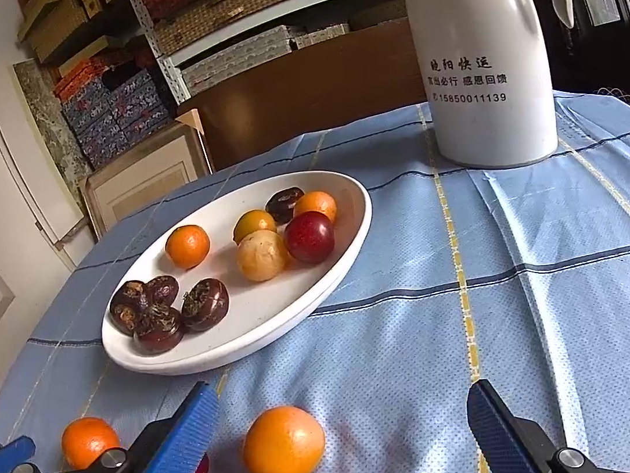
> If every pixel's x is replaced by image width minus x, does the white thermos jug then sit to the left or right of the orange fruit at (x=285, y=442)?
A: left B: right
A
> If I crop a thin strip at a time from the left side, which of the red fruit at (x=308, y=235) or the white thermos jug stays in the picture longer?
A: the red fruit B: the white thermos jug
B
> Suppose the orange fruit at (x=285, y=442) and the white thermos jug were aligned directly in front of the lens, one behind the other. Which would hide the other, the white thermos jug or the orange fruit at (x=285, y=442)?
A: the orange fruit B: the white thermos jug
A
> Were both items moved onto the same ray from the camera without changing their distances, which would be the occluder, the orange fruit at (x=285, y=442) or the white thermos jug?
A: the orange fruit B: the white thermos jug
A
> With y measured upward from the image's bottom edge, is the y of the orange fruit at (x=285, y=442) less than the y of the white thermos jug?
A: yes B: no
A
